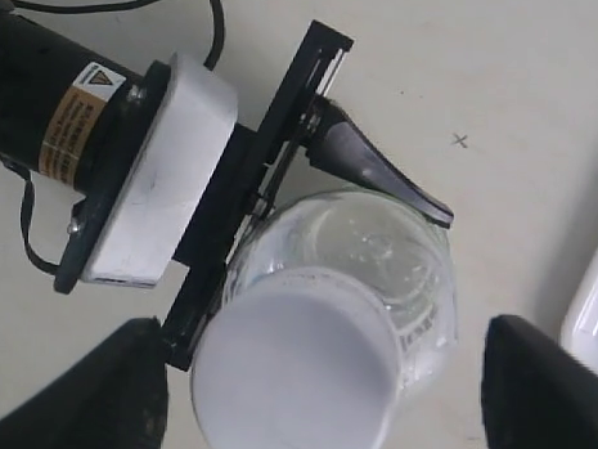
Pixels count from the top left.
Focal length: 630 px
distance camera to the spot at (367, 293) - 12.4 cm
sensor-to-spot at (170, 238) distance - 19.6 cm
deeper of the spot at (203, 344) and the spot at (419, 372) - the spot at (419, 372)
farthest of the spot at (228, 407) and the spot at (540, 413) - the spot at (228, 407)
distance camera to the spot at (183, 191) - 19.2 cm
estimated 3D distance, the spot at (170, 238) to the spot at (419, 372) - 8.4 cm
